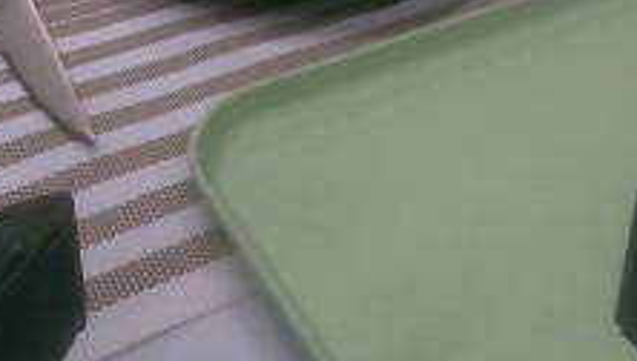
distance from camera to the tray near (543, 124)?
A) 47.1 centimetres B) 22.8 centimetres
B) 22.8 centimetres
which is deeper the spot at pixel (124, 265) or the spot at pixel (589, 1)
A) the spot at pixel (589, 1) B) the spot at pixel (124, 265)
A) the spot at pixel (589, 1)
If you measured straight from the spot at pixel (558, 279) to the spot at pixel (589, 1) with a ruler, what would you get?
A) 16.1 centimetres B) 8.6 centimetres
A) 16.1 centimetres
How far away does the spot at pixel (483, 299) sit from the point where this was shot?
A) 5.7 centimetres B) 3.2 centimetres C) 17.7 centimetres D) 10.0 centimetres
C) 17.7 centimetres
